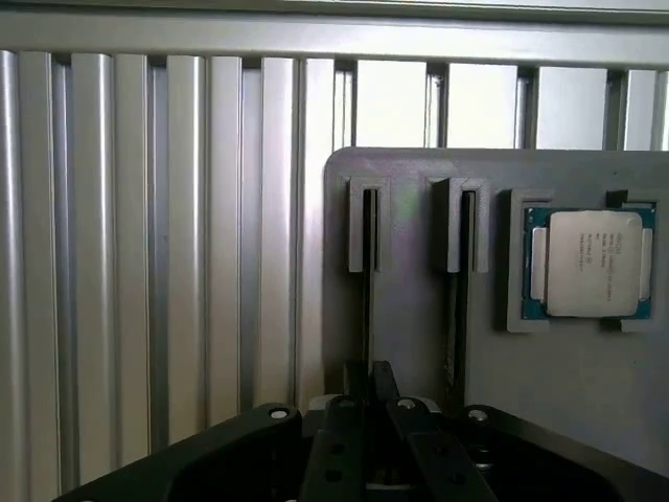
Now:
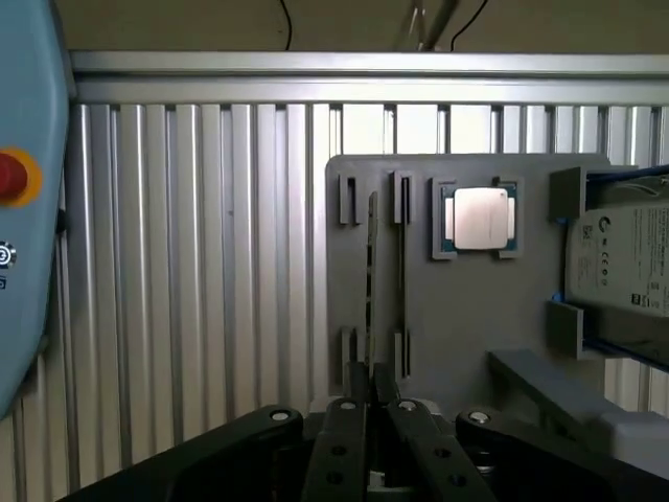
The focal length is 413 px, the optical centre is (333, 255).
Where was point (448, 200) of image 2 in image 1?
[539, 230]
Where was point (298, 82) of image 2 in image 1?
[283, 22]
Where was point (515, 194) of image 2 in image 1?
[654, 222]
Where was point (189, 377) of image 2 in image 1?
out of view
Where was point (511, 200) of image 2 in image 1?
[647, 233]
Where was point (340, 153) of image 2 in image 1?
[350, 141]
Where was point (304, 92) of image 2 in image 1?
[293, 39]
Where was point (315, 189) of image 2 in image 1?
[306, 204]
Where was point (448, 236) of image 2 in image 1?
[536, 294]
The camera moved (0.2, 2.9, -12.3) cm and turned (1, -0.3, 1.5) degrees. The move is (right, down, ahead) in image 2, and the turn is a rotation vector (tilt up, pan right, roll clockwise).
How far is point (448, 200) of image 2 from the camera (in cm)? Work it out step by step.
Same point in image 1: (539, 230)
Lens distortion: small
Corrected for the turn = (539, 230) rotated by (-1, 0.3, -1.5) degrees = (541, 232)
Disparity in x = 541 − 448 = 93 px
Pixels from centre = 541 − 333 = 208 px
Depth = (focal length × move right − pixels from centre × move ahead) ÷ disparity = (413 × 0.2 − 208 × (-12.3)) ÷ 93 = (82.6 − (-2558.4)) ÷ 93 = 2641 ÷ 93 = 28.4 cm
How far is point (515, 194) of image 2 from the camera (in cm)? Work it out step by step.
Same point in image 1: (654, 222)
Lens distortion: small
Corrected for the turn = (654, 222) rotated by (-1, 0.3, -1.5) degrees = (656, 221)
Disparity in x = 656 − 515 = 141 px
Pixels from centre = 656 − 333 = 323 px
Depth = (focal length × move right − pixels from centre × move ahead) ÷ disparity = (413 × 0.2 − 323 × (-12.3)) ÷ 141 = (82.6 − (-3972.9)) ÷ 141 = 4055.5 ÷ 141 = 28.8 cm
